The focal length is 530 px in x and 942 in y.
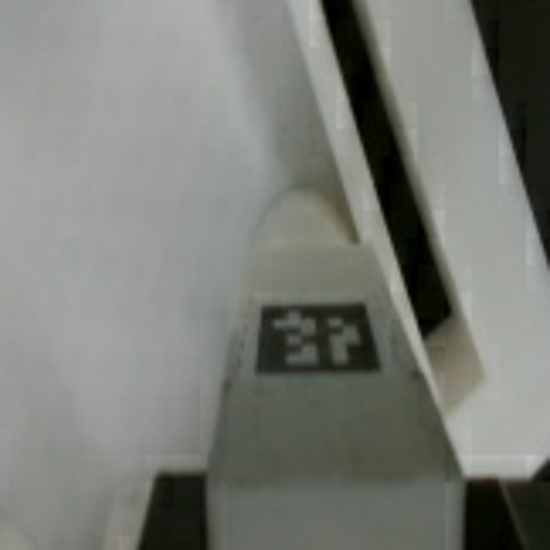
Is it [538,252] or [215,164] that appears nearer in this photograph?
[538,252]

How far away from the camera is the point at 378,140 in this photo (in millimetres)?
151

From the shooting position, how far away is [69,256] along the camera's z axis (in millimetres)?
160

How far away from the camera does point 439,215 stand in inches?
5.22

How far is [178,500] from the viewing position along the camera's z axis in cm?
7.9

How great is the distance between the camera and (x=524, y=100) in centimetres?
15.1

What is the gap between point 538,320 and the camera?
0.442ft

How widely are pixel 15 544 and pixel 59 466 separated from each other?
0.019m

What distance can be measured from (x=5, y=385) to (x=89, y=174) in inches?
1.82

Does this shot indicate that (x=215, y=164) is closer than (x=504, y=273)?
No

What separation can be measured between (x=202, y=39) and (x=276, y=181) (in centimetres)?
3.1

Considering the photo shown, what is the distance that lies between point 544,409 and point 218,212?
3.64 inches

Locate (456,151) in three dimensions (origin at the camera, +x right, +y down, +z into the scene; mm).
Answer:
(45, -17, 130)

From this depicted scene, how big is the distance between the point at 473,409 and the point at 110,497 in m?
0.109

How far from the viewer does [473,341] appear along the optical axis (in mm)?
137

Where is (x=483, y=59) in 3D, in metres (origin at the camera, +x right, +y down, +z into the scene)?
(0.050, -0.029, 0.127)

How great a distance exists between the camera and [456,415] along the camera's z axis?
0.455ft

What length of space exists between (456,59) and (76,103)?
0.338ft

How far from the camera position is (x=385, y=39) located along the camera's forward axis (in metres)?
0.127

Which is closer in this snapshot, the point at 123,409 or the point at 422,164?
the point at 422,164

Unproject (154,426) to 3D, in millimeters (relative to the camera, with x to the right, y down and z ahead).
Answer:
(-37, 26, 167)
